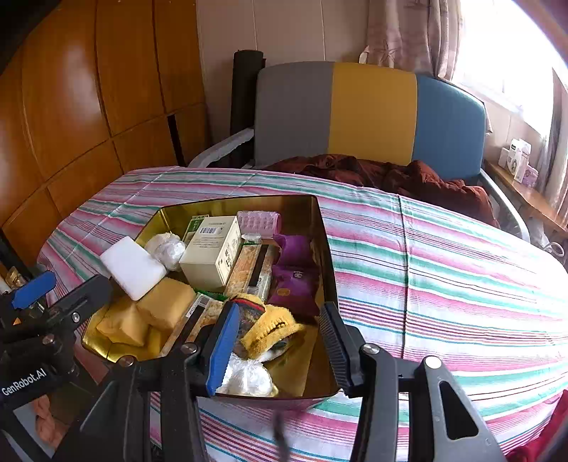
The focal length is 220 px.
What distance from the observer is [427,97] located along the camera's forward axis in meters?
0.600

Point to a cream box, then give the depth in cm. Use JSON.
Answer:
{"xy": [211, 254], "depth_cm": 24.6}

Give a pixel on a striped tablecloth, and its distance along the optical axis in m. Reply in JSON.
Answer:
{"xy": [443, 270], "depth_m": 0.274}

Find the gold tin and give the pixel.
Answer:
[319,227]

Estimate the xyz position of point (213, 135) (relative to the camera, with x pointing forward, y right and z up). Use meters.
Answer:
(1.380, -0.471, 0.813)

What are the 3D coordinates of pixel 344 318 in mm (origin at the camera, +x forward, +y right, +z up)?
(233, 75, -79)

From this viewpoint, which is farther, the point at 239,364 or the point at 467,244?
the point at 467,244

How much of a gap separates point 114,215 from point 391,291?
63.4cm

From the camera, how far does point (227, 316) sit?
10.2 cm

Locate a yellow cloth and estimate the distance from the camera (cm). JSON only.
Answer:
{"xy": [269, 328], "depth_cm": 17.1}

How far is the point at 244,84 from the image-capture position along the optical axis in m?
0.918

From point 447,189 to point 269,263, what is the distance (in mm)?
563

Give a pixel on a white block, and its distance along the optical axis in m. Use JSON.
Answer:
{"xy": [133, 268], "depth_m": 0.221}

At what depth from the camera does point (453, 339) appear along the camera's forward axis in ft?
0.628

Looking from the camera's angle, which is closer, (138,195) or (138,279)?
(138,279)

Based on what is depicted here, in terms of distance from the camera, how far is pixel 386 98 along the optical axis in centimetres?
68.3

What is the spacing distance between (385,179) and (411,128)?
0.309 m

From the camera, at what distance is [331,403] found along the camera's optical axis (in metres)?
0.164

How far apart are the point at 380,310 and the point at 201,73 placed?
163.3 cm

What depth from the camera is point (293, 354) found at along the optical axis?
0.207 m

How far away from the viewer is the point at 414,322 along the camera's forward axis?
0.219 meters

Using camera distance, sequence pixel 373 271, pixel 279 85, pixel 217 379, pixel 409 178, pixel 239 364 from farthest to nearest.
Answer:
pixel 279 85, pixel 409 178, pixel 373 271, pixel 239 364, pixel 217 379
